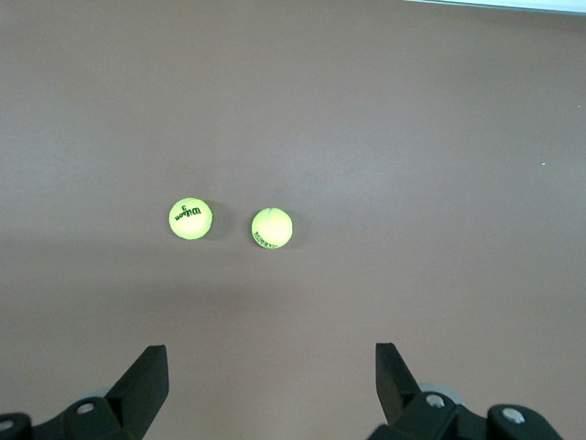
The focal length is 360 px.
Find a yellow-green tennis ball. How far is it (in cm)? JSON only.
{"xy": [271, 224], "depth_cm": 56.3}
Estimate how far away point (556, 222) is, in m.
0.638
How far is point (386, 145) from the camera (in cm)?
62.1
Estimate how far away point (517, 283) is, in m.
0.642
